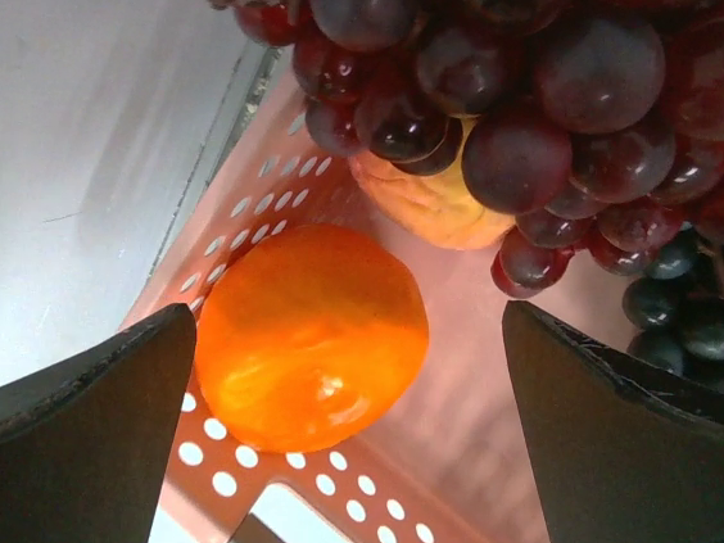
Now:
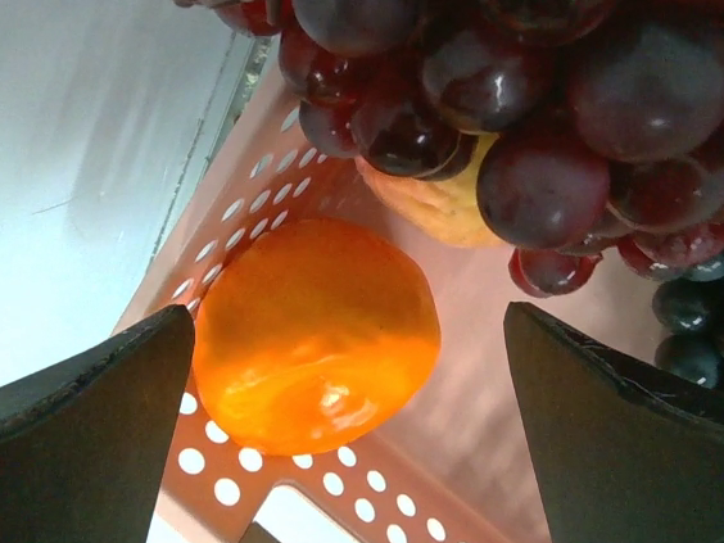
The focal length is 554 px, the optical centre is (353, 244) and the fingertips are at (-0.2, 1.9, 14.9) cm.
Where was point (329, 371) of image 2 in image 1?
[326, 357]
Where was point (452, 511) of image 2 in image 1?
[439, 518]
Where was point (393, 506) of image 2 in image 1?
[383, 509]
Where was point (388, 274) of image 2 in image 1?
[382, 268]
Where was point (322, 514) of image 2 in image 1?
[315, 512]
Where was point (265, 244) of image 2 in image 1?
[267, 243]
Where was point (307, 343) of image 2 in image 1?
[306, 329]
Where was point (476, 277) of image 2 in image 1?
[462, 284]
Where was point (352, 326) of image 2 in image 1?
[349, 312]
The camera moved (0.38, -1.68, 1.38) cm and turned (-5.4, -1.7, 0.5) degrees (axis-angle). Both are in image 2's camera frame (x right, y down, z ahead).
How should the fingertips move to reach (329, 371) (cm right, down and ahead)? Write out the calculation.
Match in image 1: (326, 357)
Lens distortion: small
Corrected for the turn = (326, 357) rotated by (5.4, 1.7, -0.5) degrees = (343, 304)
Parallax in y = 304 - 371 = -67 px
Pixels from centre = 304 - 244 = 60 px
Depth = (focal length * move down - pixels from centre * move ahead) / parallax = (554 * (-1.68) - 60 * 1.38) / (-67) = (-930.72 - 82.8) / (-67) = -1013.52 / (-67) = 15.1 cm
Right of the camera = (x - centre x) * depth / focal length = (329 - 353) * 15.1 / 554 = -0.7 cm
Down from the camera = (y - centre y) * depth / focal length = (371 - 244) * 15.1 / 554 = 3.5 cm
Offset = (right, down, depth) - fingertips = (-0.7, 3.5, 15.1) - (-0.2, 1.9, 14.9) = (-0.5, 1.6, 0.2) cm
Would closing now pinch that exact spot? maybe
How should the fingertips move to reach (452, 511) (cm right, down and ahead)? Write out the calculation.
Match in image 1: (439, 518)
Lens distortion: small
Corrected for the turn = (439, 518) rotated by (5.4, 1.7, -0.5) degrees = (454, 456)
Parallax in y = 456 - 511 = -55 px
Pixels from centre = 456 - 244 = 212 px
Depth = (focal length * move down - pixels from centre * move ahead) / parallax = (554 * (-1.68) - 212 * 1.38) / (-55) = (-930.72 - 292.56) / (-55) = -1223.28 / (-55) = 22.2 cm
Right of the camera = (x - centre x) * depth / focal length = (452 - 353) * 22.2 / 554 = 4.0 cm
Down from the camera = (y - centre y) * depth / focal length = (511 - 244) * 22.2 / 554 = 10.7 cm
Offset = (right, down, depth) - fingertips = (4.0, 10.7, 22.2) - (-0.2, 1.9, 14.9) = (4.2, 8.8, 7.3) cm
Would closing now pinch that exact spot? no
